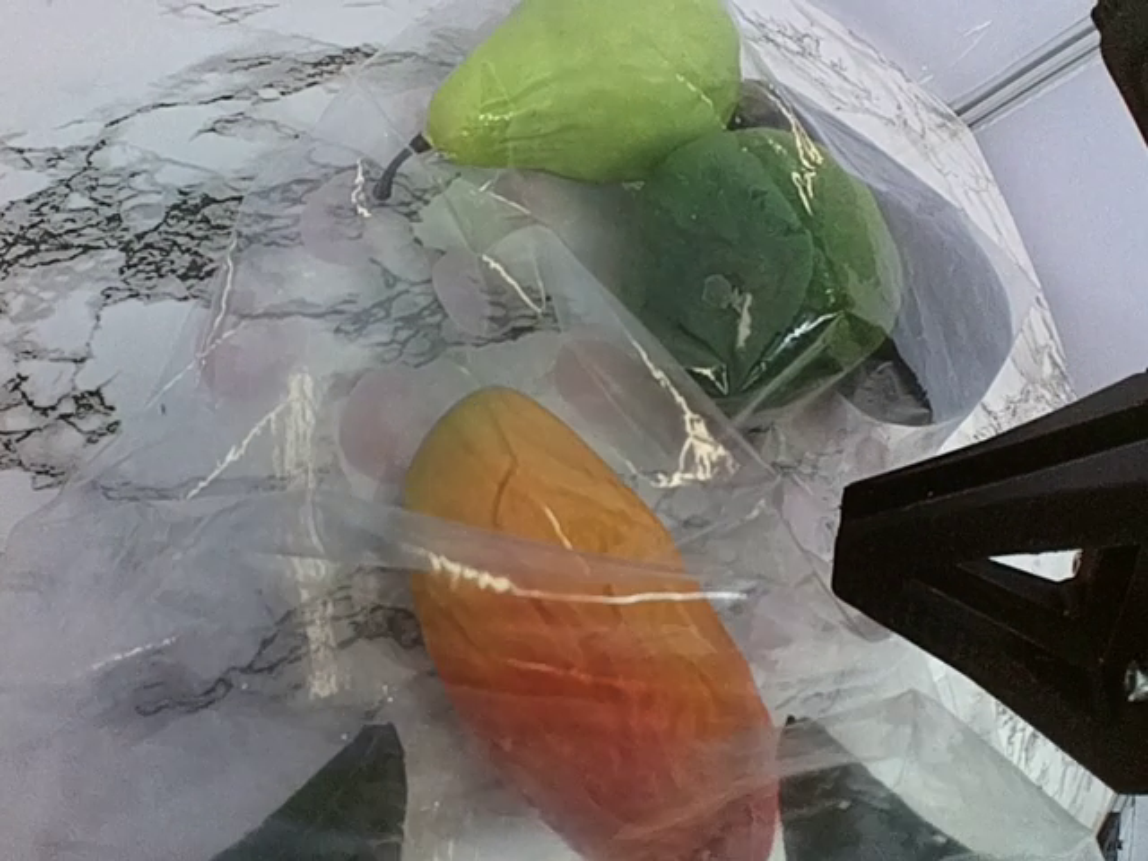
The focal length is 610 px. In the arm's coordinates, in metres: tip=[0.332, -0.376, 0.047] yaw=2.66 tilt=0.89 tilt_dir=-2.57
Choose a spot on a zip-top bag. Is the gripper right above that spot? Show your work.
Zip-top bag: at (217, 540)
Going straight down, the gripper lands at: (591, 758)
Error right in the picture: about -0.063 m
Error up in the picture: about 0.037 m
Picture right, in the arm's axes = (cos(yaw), sin(yaw)) = (cos(2.66), sin(2.66)) = (-0.886, 0.463)
Picture up, in the arm's axes = (-sin(yaw), cos(yaw)) = (-0.463, -0.886)
Move = error right * picture right + error up * picture up = -0.063 * (-0.886, 0.463) + 0.037 * (-0.463, -0.886) = (0.039, -0.062) m
New position = tip + move = (0.332, -0.376) + (0.039, -0.062) = (0.371, -0.438) m
Length of the move = sqrt(0.039^2 + (-0.062)^2) = 0.073 m
Lined up (within 0.02 m)? 0.073 >= 0.02, so no
